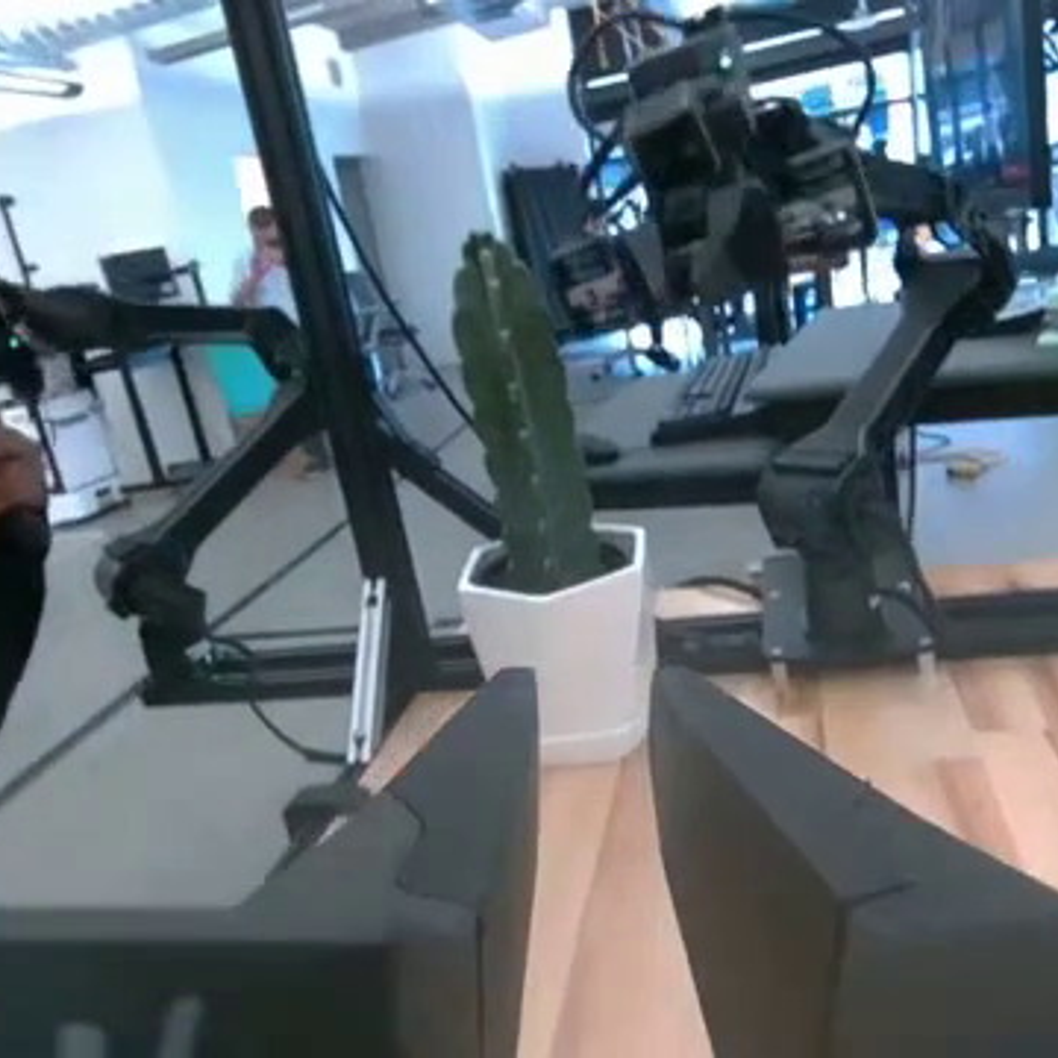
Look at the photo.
Query: What is the true length of the cactus at (501, 318), not its size in pixels?
(A) 4.9 cm
(B) 10.7 cm
(C) 2.2 cm
(D) 23.4 cm
Result: (D) 23.4 cm
Query: Quick check: the cactus at (501, 318) wider than 20 cm?
(A) No
(B) Yes
Result: (A) No
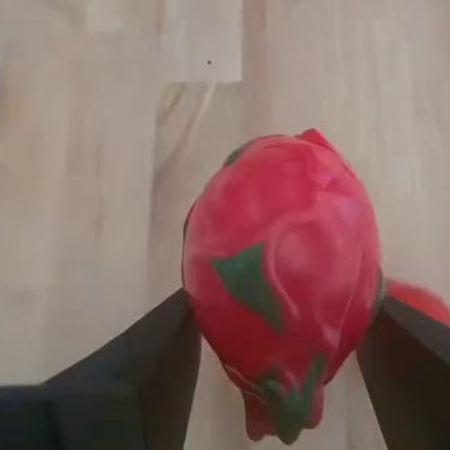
Query: Quick check: the red strawberry at (284, 276) wider than 2 cm?
(A) No
(B) Yes
Result: (B) Yes
